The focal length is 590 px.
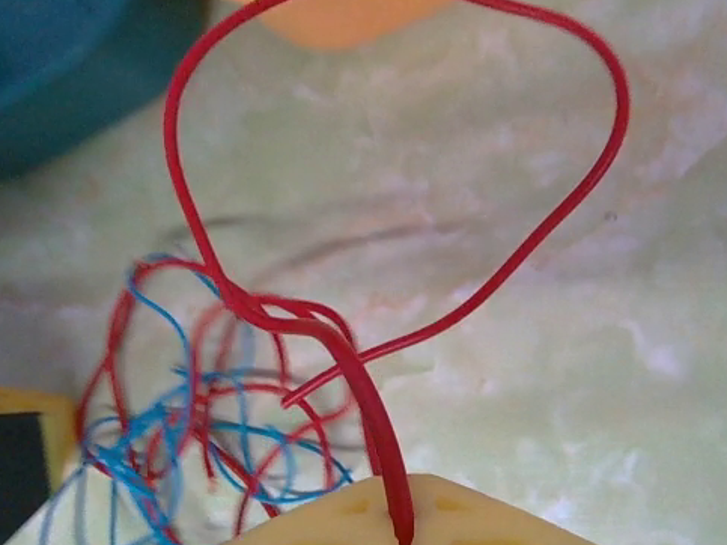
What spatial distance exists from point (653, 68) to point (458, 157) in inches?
3.19

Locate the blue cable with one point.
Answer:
(148, 441)

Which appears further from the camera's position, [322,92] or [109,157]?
[109,157]

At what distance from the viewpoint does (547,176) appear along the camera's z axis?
224mm

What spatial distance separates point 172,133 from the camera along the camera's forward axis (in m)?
0.262

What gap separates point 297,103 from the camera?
25.2cm

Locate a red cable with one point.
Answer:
(358, 366)

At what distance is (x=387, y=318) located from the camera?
234 mm

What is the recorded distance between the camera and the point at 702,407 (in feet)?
0.666

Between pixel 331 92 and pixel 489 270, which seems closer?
pixel 489 270

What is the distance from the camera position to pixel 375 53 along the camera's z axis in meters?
0.245

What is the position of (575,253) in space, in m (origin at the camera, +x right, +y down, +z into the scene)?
(0.081, -0.007, 0.219)

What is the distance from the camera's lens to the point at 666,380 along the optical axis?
20.7 cm

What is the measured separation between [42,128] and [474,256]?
17.7cm

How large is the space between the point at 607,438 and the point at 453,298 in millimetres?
77

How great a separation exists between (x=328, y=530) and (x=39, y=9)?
11.90 inches

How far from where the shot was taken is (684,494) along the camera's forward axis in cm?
20.2

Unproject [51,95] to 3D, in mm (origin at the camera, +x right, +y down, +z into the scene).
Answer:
(-112, -64, 215)

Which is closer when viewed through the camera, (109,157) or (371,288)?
(371,288)
